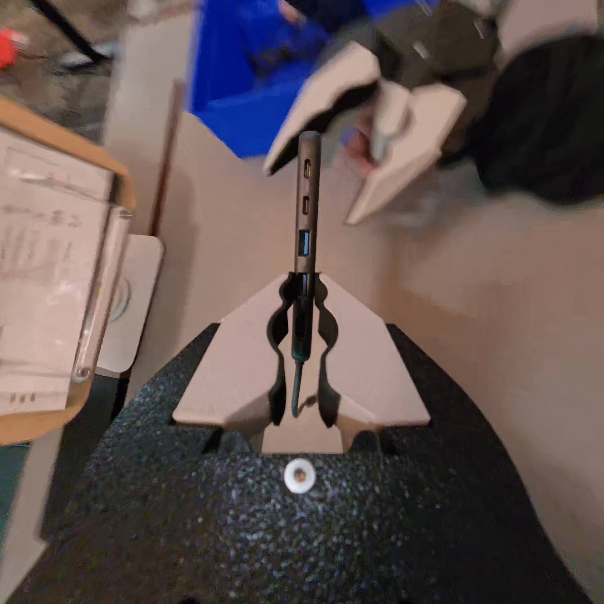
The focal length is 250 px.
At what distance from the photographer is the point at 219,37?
0.348 metres

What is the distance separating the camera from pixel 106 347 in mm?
414

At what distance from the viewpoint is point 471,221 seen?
0.296 m

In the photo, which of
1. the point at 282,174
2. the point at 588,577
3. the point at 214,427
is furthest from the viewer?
the point at 282,174

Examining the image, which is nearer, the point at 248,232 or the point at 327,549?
the point at 327,549

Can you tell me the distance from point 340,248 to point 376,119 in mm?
165

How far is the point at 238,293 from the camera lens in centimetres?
36.8

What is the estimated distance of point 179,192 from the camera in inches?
16.85

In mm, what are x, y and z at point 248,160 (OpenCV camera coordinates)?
(-84, -222, 399)

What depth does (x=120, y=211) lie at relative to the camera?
12.07 inches

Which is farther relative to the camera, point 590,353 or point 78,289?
point 78,289

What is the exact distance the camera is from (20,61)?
2037mm

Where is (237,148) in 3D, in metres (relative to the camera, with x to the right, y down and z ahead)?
(-0.095, -0.228, 0.375)

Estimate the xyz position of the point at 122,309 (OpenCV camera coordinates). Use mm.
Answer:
(-293, 13, 414)

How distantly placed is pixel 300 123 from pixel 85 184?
29.1 cm

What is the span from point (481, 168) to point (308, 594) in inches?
14.23

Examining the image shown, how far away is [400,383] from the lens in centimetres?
7.4

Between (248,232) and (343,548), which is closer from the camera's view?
(343,548)

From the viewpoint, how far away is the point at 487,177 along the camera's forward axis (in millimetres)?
275

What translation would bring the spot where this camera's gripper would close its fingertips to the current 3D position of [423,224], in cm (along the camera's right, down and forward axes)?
(14.9, -8.1, 15.8)

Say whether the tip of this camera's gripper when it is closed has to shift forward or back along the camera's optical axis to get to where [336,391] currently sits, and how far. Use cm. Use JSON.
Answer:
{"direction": "back", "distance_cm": 8.2}

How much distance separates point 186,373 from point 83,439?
48.8 centimetres

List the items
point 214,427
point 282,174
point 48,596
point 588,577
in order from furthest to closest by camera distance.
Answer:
1. point 282,174
2. point 588,577
3. point 214,427
4. point 48,596

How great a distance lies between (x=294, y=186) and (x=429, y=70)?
9.24 inches

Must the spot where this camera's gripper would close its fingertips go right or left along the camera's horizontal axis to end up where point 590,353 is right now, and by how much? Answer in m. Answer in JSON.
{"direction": "right", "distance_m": 0.283}

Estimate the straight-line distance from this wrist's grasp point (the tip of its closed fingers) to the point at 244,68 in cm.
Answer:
43.4
